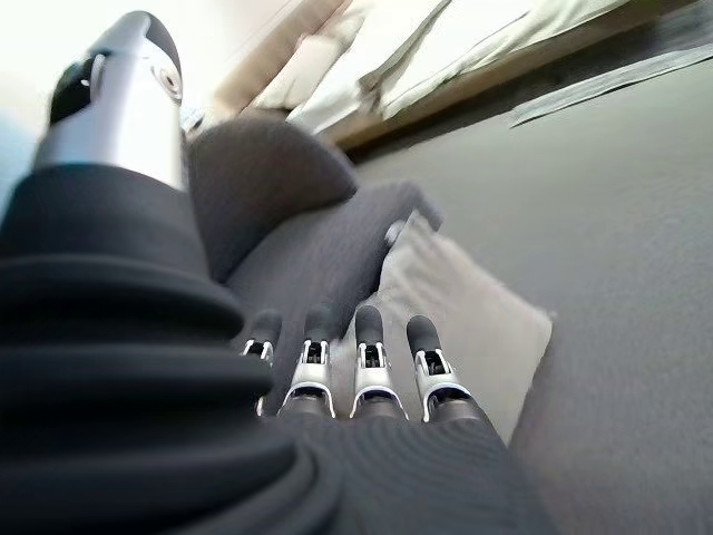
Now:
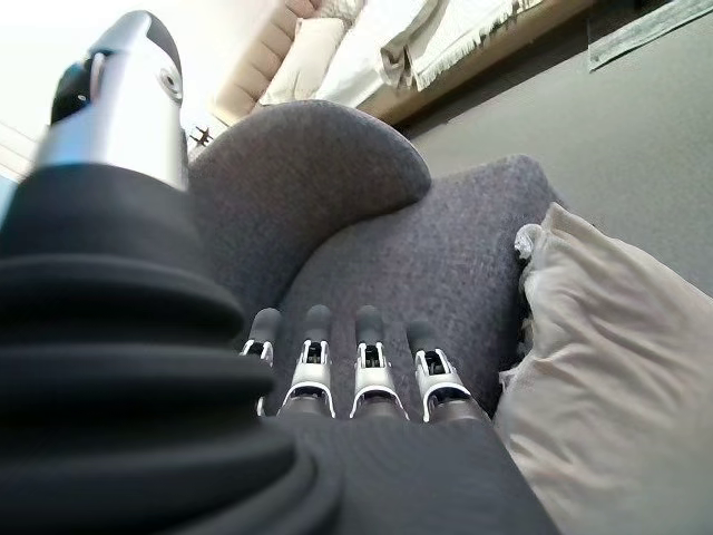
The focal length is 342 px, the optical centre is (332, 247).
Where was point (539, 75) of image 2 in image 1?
[477, 124]
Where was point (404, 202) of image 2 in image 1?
[335, 200]
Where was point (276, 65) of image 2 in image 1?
[275, 71]
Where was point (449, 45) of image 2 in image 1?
[411, 87]
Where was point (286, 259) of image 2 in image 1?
[244, 234]
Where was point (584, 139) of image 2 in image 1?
[490, 179]
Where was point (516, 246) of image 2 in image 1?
[386, 236]
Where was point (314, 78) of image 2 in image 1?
[306, 89]
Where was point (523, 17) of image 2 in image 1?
[468, 76]
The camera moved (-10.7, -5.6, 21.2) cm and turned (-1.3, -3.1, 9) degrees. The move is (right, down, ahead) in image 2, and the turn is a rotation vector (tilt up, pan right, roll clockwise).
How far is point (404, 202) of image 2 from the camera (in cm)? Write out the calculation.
Match in image 1: (335, 200)
Lens distortion: small
Corrected for the turn = (335, 200) rotated by (1.3, 3.1, -9) degrees = (345, 191)
Disparity in x = 345 - 404 = -59 px
Pixels from centre = 345 - 332 = 13 px
Depth = (focal length * move right - pixels from centre * move ahead) / disparity = (342 * (-10.7) - 13 * 21.2) / (-59) = (-3659.4 - 275.6) / (-59) = -3935 / (-59) = 66.7 cm
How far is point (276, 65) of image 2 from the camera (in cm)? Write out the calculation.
Match in image 1: (275, 71)
Lens distortion: small
Corrected for the turn = (275, 71) rotated by (1.3, 3.1, -9) degrees = (266, 73)
Disparity in x = 266 - 276 = -10 px
Pixels from centre = 266 - 332 = -66 px
Depth = (focal length * move right - pixels from centre * move ahead) / disparity = (342 * (-10.7) - (-66) * 21.2) / (-10) = (-3659.4 - (-1399.2)) / (-10) = -2260.2 / (-10) = 226.0 cm
